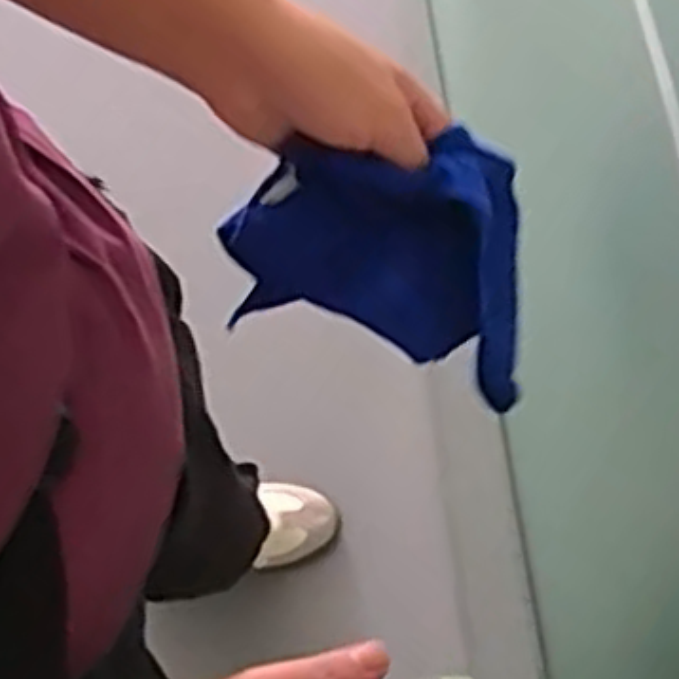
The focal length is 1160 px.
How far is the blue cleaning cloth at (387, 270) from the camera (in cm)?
53.4
